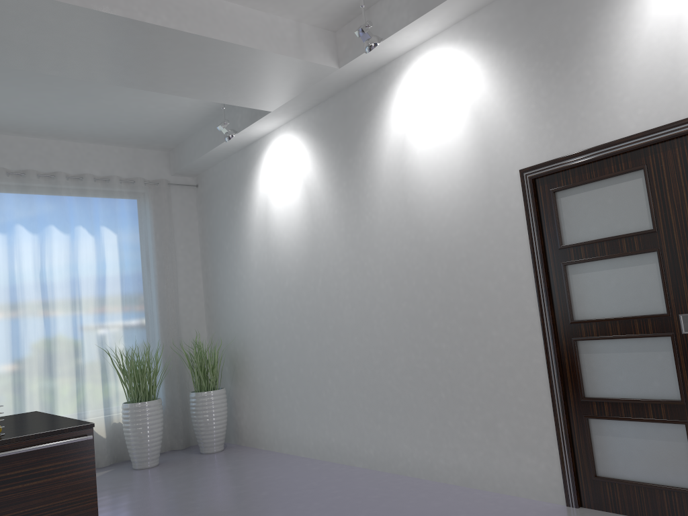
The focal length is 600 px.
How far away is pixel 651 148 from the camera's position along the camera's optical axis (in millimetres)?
3169

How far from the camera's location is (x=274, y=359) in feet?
19.8

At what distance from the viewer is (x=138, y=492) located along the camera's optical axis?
4960 mm

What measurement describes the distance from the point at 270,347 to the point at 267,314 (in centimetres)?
34

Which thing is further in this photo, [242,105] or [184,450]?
[184,450]

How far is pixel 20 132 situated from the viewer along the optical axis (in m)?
6.12

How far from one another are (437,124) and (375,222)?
3.12 feet

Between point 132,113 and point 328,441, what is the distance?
3.71 metres

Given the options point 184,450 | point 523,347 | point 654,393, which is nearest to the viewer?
point 654,393

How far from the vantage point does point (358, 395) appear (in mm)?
5027

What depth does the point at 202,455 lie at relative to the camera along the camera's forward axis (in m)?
6.23

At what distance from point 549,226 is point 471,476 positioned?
1.79m

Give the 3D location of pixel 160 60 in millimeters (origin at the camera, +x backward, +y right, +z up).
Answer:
(-4238, -1307, 1403)

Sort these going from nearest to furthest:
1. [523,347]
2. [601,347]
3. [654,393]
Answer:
[654,393]
[601,347]
[523,347]

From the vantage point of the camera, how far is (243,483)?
16.1 feet

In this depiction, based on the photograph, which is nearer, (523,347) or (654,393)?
(654,393)

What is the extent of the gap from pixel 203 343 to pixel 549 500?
181 inches

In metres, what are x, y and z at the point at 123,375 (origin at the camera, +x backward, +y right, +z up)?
(-5.93, -2.20, -1.17)

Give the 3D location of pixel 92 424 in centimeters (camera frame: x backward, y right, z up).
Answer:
(-299, -126, -83)

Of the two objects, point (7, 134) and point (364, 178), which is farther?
point (7, 134)

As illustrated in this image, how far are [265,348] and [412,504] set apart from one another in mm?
2686

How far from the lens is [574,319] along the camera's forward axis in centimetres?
354

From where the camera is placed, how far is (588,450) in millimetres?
3461
